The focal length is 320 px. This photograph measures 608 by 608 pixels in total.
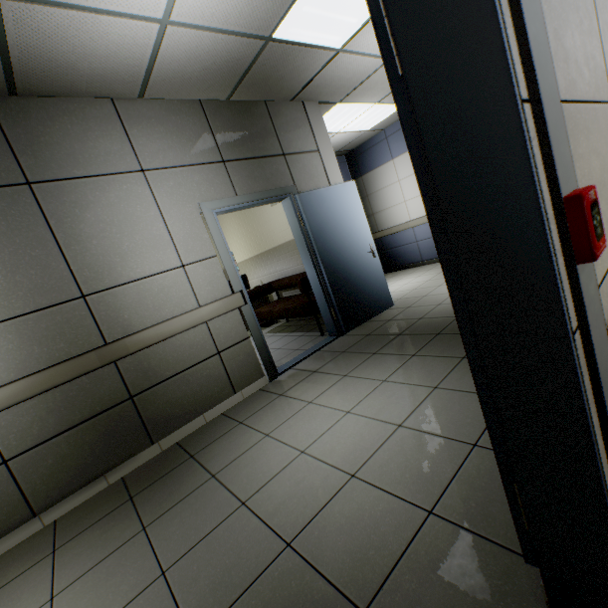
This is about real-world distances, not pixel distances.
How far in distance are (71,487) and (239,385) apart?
1.64 m

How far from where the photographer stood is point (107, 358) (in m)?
2.85

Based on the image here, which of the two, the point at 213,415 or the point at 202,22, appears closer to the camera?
the point at 202,22

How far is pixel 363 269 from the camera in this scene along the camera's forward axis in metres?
4.77

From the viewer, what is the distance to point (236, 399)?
11.7ft

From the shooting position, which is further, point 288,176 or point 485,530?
point 288,176

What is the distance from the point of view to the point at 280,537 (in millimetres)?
1630

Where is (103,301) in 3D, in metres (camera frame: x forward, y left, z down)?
(2.92, 1.81, -0.03)

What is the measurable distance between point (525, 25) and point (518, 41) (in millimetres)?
24

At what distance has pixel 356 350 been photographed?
3.81 m

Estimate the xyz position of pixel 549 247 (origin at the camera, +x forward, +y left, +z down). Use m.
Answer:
(0.64, -0.50, -0.12)

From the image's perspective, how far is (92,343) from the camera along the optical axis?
2.84m

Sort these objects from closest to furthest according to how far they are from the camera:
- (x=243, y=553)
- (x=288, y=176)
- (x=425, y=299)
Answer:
(x=243, y=553) → (x=288, y=176) → (x=425, y=299)

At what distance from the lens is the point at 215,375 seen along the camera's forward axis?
347 centimetres

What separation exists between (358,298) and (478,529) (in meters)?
3.53

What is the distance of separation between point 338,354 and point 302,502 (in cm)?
219

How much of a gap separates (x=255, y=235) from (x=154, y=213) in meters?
3.64

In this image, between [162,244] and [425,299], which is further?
[425,299]

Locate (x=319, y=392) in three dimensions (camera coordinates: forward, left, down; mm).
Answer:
(3080, -157, 857)

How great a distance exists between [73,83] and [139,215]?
3.72 feet

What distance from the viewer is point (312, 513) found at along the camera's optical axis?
1.70 metres

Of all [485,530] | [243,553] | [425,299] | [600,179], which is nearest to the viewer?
[600,179]

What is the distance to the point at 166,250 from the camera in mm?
3278
